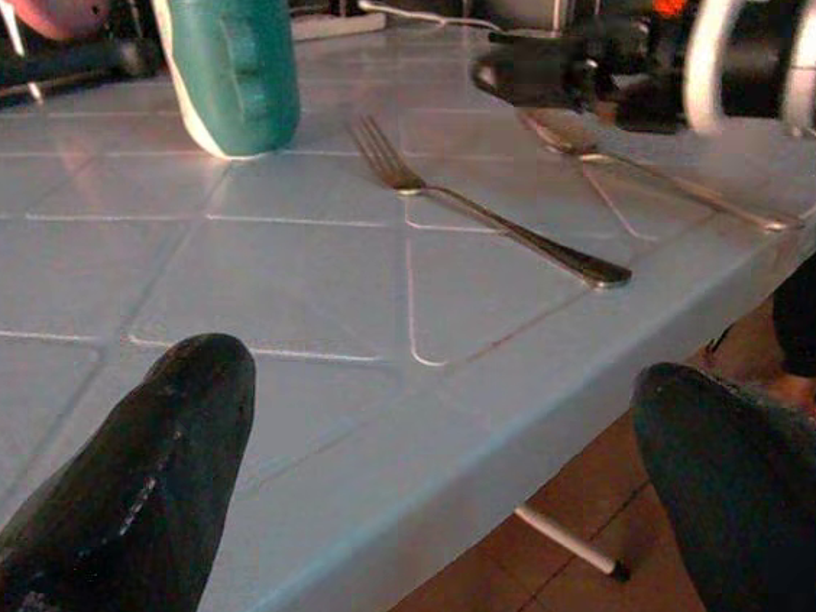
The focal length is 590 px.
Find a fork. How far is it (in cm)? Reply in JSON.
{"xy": [376, 151], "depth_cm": 37.5}
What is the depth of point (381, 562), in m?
0.15
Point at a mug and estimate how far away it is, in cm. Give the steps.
Position in the image: (226, 41)
Edges: (173, 78), (294, 63)
Size in the image = sqrt((294 - 173)**2 + (78 - 63)**2) = 122 px
Actual size ~ 7.3 cm
Distance = focal length * actual size / size in the image = 590 * 7.3 / 122 = 35.3 cm
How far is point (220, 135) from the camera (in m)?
0.36
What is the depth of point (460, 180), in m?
0.33
